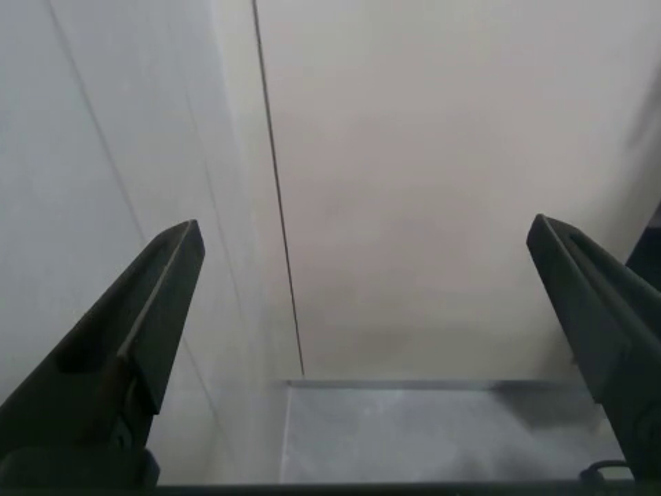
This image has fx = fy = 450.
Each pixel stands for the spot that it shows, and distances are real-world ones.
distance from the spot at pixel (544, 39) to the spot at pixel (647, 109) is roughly 0.130 m
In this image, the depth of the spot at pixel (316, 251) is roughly 0.559 m.
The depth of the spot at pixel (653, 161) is 0.456 m.
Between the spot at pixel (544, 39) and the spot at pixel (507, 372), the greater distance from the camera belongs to the spot at pixel (507, 372).
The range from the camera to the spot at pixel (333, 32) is 0.395 m.
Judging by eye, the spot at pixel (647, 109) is 0.422 m from the camera.
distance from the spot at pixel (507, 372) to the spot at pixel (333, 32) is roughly 0.566 m
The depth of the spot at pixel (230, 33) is 0.400 m.
